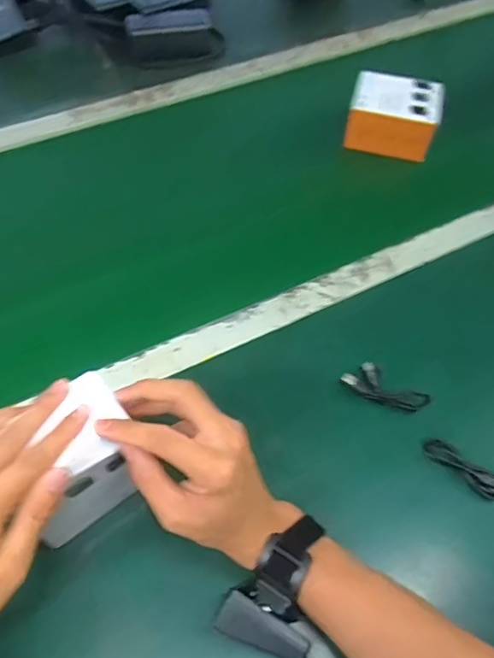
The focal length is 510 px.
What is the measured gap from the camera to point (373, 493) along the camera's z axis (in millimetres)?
497

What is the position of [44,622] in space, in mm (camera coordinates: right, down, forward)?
(-158, 229, 401)

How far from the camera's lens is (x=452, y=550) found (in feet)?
1.518

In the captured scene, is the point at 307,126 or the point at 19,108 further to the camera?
the point at 307,126

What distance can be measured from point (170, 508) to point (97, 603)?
0.130 m

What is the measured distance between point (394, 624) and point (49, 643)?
10.21 inches

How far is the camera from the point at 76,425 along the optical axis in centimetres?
35.7

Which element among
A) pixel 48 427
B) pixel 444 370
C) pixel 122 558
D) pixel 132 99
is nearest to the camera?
pixel 48 427

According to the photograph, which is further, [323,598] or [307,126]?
[307,126]

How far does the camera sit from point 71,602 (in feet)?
1.346

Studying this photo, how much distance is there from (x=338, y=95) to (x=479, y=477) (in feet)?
2.396

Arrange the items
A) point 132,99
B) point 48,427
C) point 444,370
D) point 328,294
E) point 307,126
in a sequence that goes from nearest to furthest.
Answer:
point 48,427, point 328,294, point 444,370, point 132,99, point 307,126

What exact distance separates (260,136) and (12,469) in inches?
35.41

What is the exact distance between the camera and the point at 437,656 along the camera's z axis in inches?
13.28

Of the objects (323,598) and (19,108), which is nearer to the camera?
(323,598)

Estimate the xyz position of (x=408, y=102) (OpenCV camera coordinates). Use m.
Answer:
(0.222, -0.312, 0.706)

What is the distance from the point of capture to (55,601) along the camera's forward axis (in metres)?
0.409

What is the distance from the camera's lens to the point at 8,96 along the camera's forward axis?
2.682 feet

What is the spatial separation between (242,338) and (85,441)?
23.6 centimetres

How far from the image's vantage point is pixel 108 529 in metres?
0.434

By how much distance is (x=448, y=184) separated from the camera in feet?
3.554

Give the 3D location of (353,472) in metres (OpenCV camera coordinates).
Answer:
(0.105, 0.142, 0.505)

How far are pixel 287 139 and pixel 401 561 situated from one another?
0.805 metres
